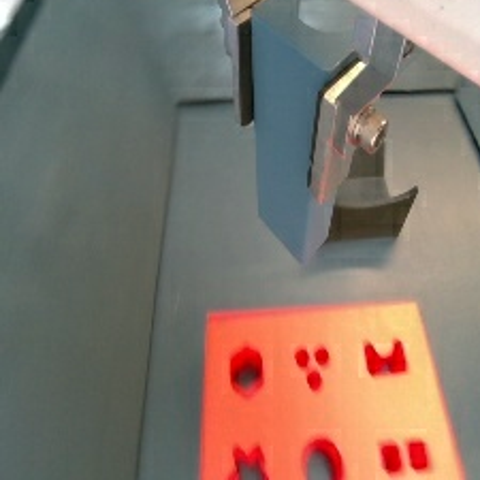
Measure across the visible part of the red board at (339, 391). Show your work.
Physical size: about 22.9 cm
Opposite edges: (205, 391), (440, 391)
Size in the image = 440 - 205 = 235 px
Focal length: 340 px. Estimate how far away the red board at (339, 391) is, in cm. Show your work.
Distance from the camera = focal length * physical size / size in the image = 340 * 22.9 / 235 = 33.1 cm
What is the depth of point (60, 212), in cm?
35.2
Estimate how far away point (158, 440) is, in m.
0.347
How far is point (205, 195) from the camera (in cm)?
49.5
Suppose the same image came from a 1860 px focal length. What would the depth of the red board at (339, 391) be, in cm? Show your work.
Distance from the camera = focal length * physical size / size in the image = 1860 * 22.9 / 235 = 181.3 cm
